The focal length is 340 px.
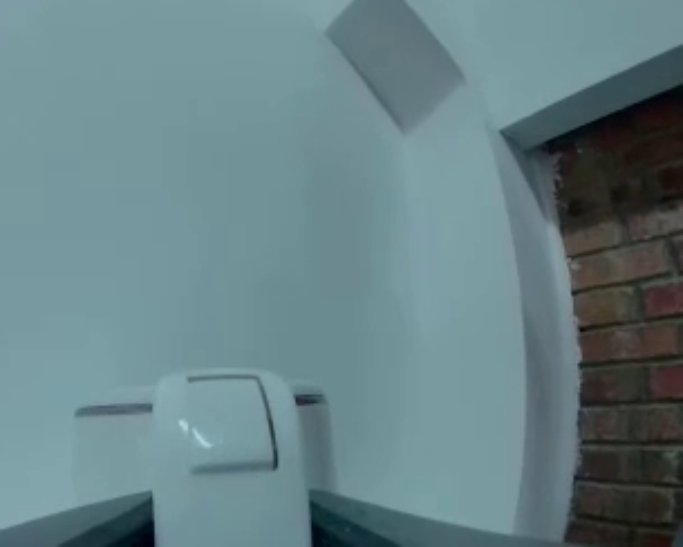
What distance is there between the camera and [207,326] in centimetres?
27.0

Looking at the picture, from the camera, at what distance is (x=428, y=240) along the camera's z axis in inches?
20.30

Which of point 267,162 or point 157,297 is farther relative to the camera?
point 267,162

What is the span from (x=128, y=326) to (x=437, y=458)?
0.41 m

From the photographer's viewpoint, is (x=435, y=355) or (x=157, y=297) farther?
(x=435, y=355)

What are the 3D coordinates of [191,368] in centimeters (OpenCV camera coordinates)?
(-12.0, 7.8, 24.9)

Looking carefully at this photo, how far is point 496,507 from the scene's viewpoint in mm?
352

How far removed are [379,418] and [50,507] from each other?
35.4 centimetres

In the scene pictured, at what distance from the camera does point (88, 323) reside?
200mm

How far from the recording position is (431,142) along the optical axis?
0.55 m

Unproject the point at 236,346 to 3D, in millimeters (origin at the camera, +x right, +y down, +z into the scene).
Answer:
(-91, 64, 284)

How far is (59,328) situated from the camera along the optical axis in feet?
0.60

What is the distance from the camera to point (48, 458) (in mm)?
153

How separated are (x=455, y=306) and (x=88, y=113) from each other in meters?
0.47

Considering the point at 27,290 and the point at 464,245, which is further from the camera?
the point at 464,245

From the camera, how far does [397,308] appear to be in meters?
0.46

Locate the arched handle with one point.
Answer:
(229, 543)

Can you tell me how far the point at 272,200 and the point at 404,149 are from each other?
1.015ft
